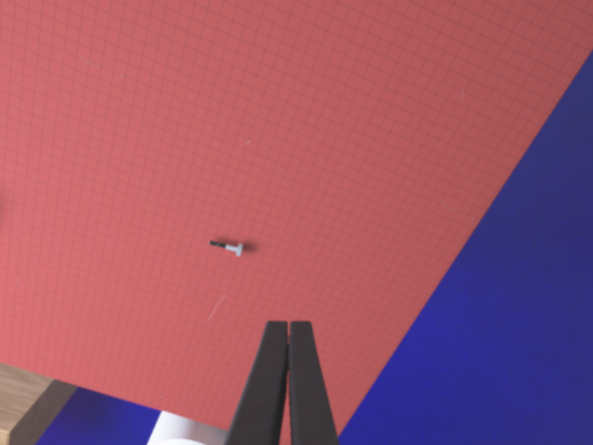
How far is it from the spot at pixel (167, 103) over to the bolt at (228, 247), in inches?
4.3
Tell me if the bolt at (228, 247) is beyond 16 inches from the camera.
No.
Assess if the spot at pixel (470, 378) is at a larger distance from the camera than the spot at pixel (208, 225).
Yes.
How distant is the spot at pixel (470, 378) from the spot at pixel (334, 384), in inches?
54.0
I want to know how far the spot at pixel (131, 369) is from the camera. I need it in inches.
12.9
what's the real distance the spot at pixel (208, 225) to the spot at pixel (399, 378)
I need it in inches.
55.7
